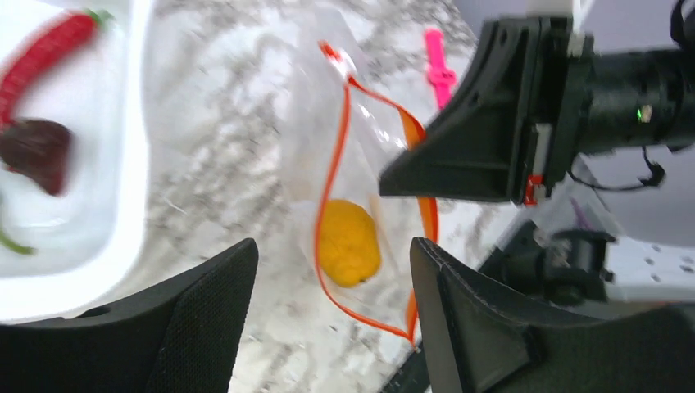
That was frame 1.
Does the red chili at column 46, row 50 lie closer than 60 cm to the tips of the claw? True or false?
true
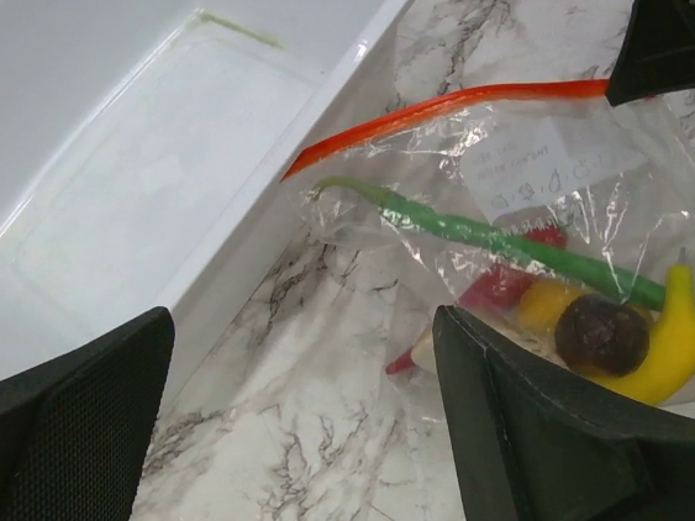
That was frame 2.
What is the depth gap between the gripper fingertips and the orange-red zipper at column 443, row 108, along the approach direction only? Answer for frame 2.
21.8 cm
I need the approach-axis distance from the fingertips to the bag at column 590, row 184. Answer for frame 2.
16.7 cm
